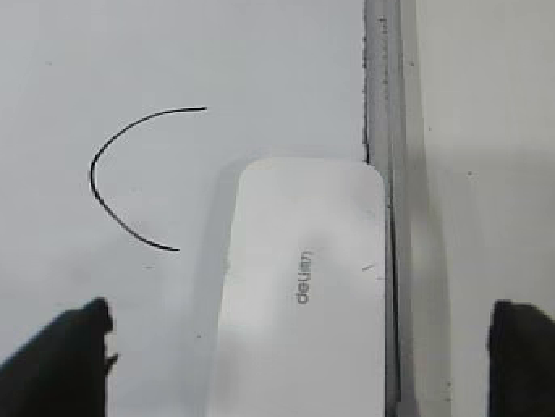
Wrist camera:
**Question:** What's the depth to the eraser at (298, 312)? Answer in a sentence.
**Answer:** Measured from the camera, the eraser at (298, 312) is 11.4 in away.

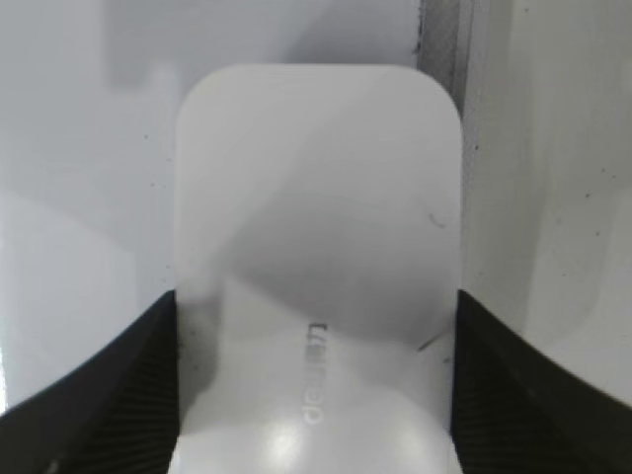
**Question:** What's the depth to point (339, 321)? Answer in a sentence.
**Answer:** Measured from the camera, point (339, 321) is 4.1 in away.

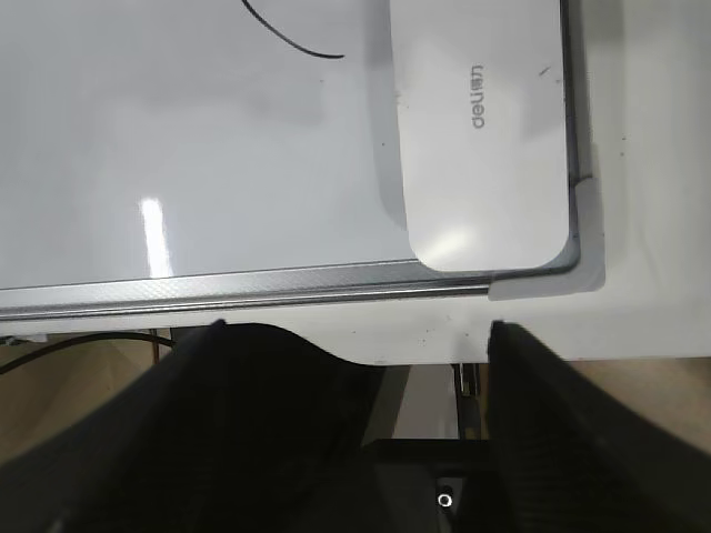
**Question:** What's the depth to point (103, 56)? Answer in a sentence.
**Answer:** Measured from the camera, point (103, 56) is 10.5 in away.

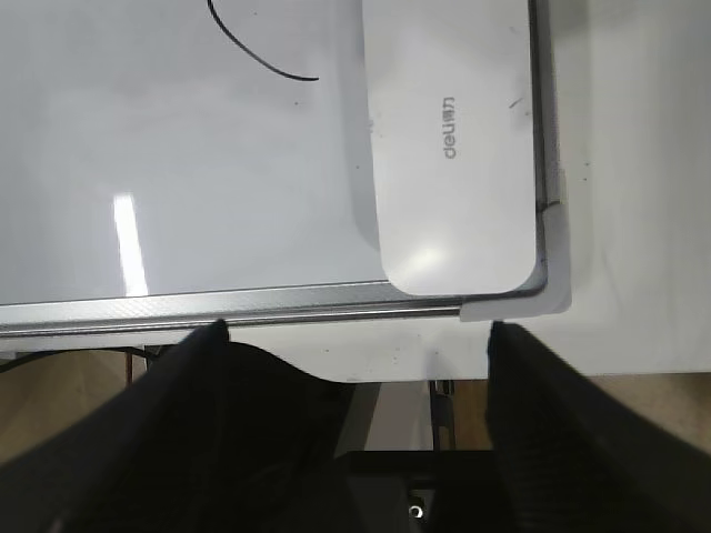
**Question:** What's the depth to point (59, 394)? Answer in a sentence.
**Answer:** Measured from the camera, point (59, 394) is 47.9 in away.

